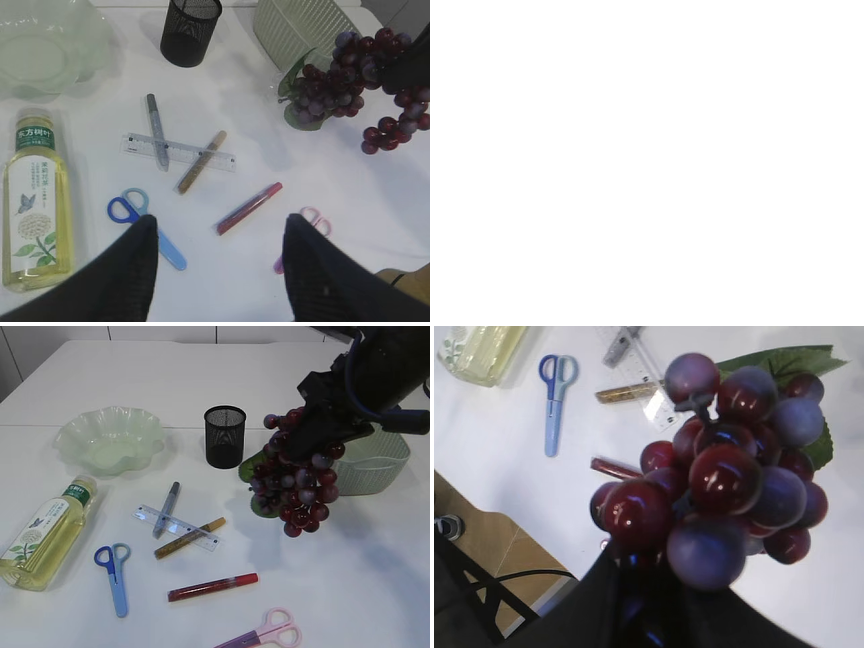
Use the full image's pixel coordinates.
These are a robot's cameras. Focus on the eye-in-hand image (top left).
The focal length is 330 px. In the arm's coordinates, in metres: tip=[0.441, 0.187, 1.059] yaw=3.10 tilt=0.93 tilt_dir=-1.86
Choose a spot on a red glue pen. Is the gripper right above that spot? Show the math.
Red glue pen: pixel (248, 208)
Where the gripper would land: (131, 307)
Error right in the image ~ 0.143 m
Error up in the image ~ 0.128 m
Image right, in the arm's axes = (cos(yaw), sin(yaw)) = (cos(3.10), sin(3.10)) = (-0.999, 0.042)
Image up, in the arm's axes = (-sin(yaw), cos(yaw)) = (-0.042, -0.999)
Move = error right * image right + error up * image up = 0.143 * (-0.999, 0.042) + 0.128 * (-0.042, -0.999) = (-0.148, -0.122) m
Goal = tip + move = (0.441, 0.187) + (-0.148, -0.122) = (0.293, 0.065) m
Distance to move = sqrt((-0.148)**2 + (-0.122)**2) = 0.192 m
Lined up (within 0.02 m)? 0.192 >= 0.02, so no
